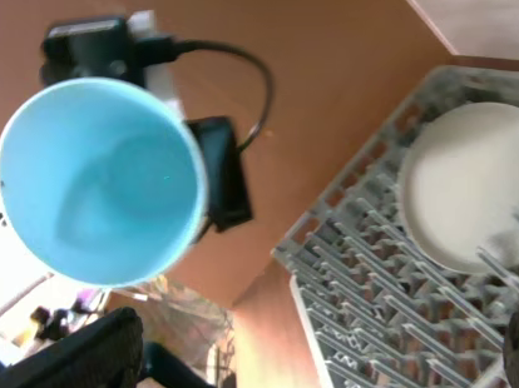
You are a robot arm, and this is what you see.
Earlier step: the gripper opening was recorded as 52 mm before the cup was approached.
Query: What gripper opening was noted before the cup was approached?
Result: The gripper opening was noted as 52 mm.
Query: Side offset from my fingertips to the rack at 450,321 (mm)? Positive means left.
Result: -151
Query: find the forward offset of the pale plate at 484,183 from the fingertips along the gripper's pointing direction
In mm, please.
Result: 342
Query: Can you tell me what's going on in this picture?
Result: A tilted, slightly blurry wrist or gripper camera view shows a light blue cup in front of a black device with a cable, and a pale round dish on a grey pronged rack over a brown surface.
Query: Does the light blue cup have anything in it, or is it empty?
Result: The light blue cup looks empty.
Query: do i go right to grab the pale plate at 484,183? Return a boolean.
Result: True
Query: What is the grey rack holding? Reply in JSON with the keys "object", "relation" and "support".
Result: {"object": "white plate", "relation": "in", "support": "grey rack"}
